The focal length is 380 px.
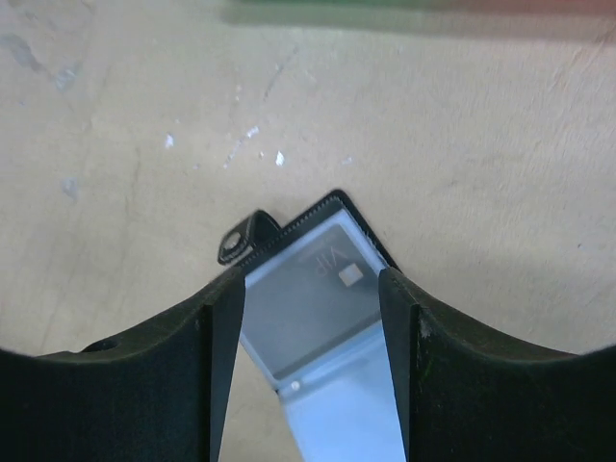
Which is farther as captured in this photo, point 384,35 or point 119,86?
point 119,86

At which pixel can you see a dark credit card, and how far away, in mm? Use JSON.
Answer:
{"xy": [306, 298], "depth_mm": 206}

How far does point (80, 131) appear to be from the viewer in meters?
0.24

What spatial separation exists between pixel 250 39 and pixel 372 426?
21.9 cm

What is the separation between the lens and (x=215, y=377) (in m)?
0.10

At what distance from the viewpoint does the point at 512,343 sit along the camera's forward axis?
3.02 inches

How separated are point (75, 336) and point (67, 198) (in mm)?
100

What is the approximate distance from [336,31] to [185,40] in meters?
0.09

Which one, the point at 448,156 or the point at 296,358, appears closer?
the point at 448,156

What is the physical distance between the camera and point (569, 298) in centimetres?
17.7

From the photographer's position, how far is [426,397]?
3.47 inches

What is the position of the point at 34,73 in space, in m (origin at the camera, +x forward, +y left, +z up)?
(0.245, 0.184, 0.107)

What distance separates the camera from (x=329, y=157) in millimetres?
199

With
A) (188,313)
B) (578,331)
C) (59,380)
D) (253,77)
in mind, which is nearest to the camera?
(59,380)

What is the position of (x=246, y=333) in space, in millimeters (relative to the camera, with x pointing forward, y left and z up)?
(219, 39, -57)

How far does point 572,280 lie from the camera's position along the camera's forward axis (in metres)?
0.17

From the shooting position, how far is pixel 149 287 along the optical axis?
24.5 cm

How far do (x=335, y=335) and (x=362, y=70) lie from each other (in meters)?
0.14
